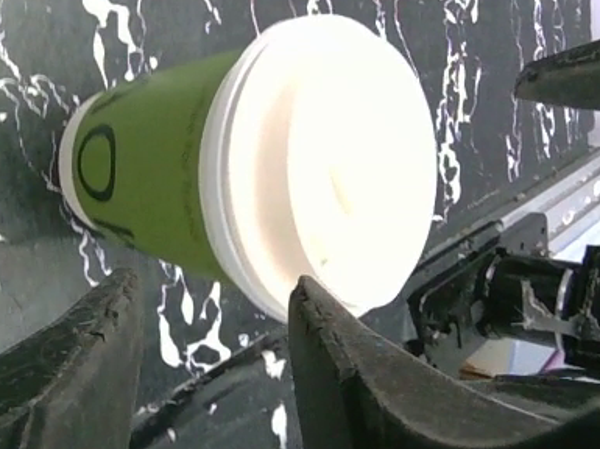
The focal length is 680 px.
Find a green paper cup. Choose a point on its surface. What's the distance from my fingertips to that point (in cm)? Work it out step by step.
Where the fingertips would meet: at (212, 288), depth ~ 14.9 cm
Green paper cup: at (247, 162), depth ~ 17.1 cm
Forward = object depth - fingertip depth = 17.1 - 14.9 = 2.2 cm
Right of the fingertips ~ 0.8 cm
Down from the fingertips ~ -2.9 cm
Total distance = sqrt(forward**2 + right**2 + down**2) = sqrt(2.2**2 + 0.8**2 + (-2.9)**2) = 3.7 cm
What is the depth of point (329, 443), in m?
0.09
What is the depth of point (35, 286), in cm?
25.6
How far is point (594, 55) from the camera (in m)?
0.18
